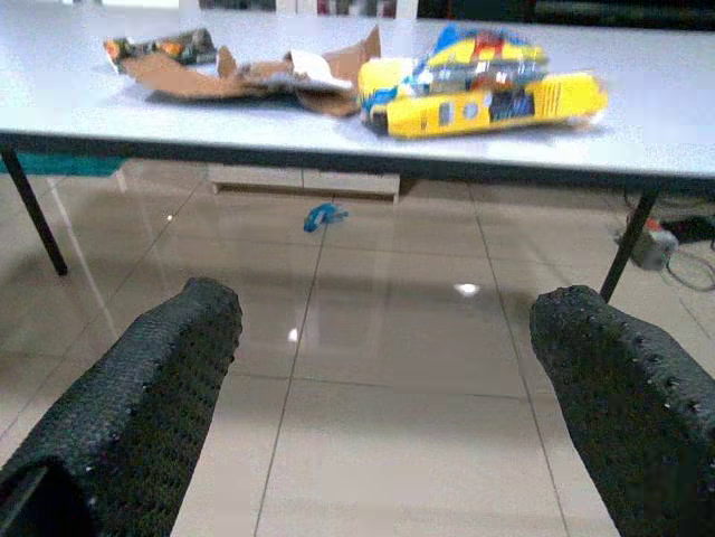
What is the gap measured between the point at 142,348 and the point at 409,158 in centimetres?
33.3

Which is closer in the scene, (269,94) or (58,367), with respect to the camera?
(269,94)

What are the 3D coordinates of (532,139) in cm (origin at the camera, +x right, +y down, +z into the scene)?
(16.1, -11.3, 41.6)

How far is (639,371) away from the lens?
68mm

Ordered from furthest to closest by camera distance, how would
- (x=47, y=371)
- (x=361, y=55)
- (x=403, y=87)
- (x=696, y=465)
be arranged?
(x=47, y=371)
(x=361, y=55)
(x=403, y=87)
(x=696, y=465)

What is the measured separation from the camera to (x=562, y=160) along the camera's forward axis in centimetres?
38.5

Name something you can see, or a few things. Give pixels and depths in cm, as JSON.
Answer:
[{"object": "packets", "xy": [482, 90], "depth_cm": 37.7}]

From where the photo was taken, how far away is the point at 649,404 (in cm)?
6.6

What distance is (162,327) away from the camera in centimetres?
7.5

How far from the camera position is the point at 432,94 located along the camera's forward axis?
1.245 feet

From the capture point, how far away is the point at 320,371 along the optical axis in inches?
42.40

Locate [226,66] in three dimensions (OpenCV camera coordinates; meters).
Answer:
(-0.150, -0.223, 0.517)

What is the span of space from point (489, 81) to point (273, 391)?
33.38 inches

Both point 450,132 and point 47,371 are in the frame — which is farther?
point 47,371

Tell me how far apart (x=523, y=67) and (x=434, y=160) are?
0.322ft

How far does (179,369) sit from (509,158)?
1.188 feet

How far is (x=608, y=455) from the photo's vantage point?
0.250 ft

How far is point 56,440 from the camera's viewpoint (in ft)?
0.18
